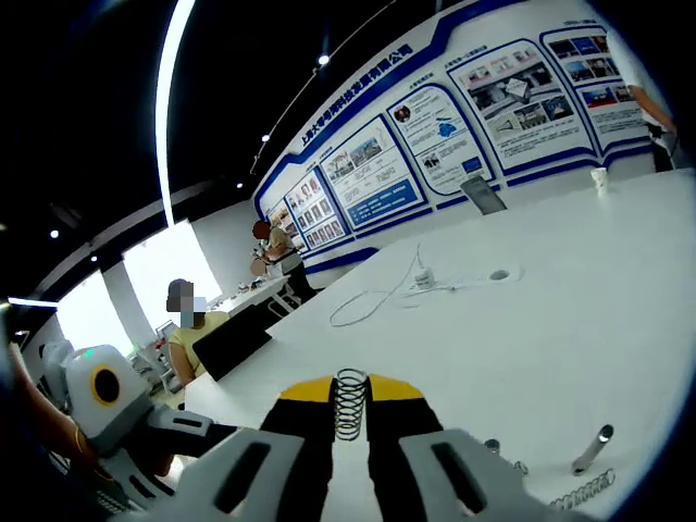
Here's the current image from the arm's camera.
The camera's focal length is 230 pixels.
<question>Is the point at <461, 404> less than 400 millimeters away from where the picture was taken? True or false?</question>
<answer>true</answer>
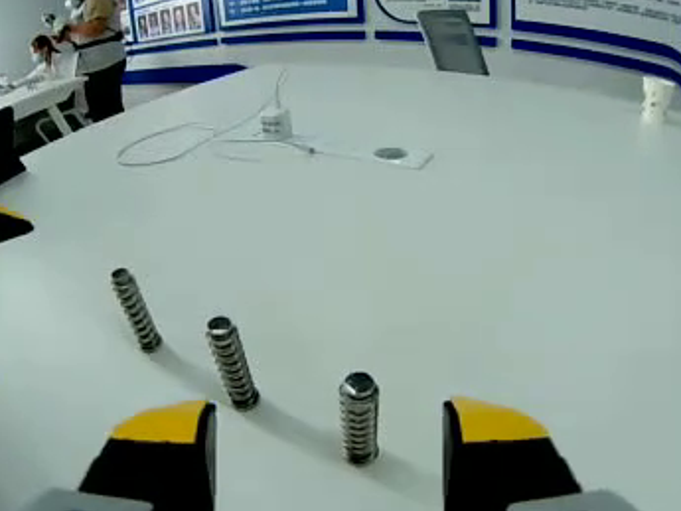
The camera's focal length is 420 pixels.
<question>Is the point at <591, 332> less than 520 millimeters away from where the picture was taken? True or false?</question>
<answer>true</answer>
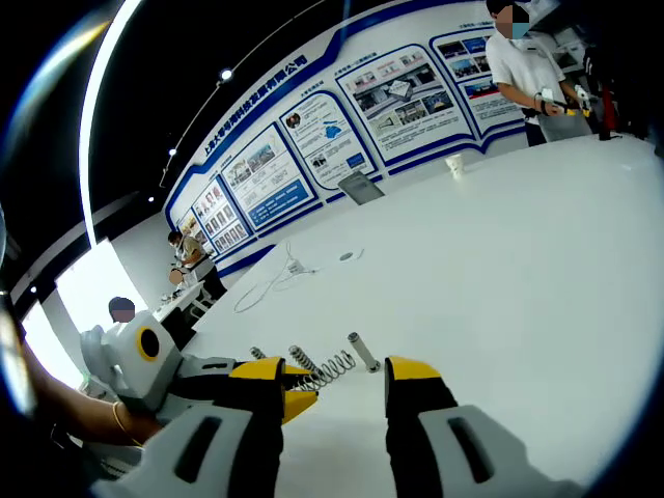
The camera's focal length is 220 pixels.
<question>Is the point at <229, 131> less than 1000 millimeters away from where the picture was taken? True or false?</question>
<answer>false</answer>
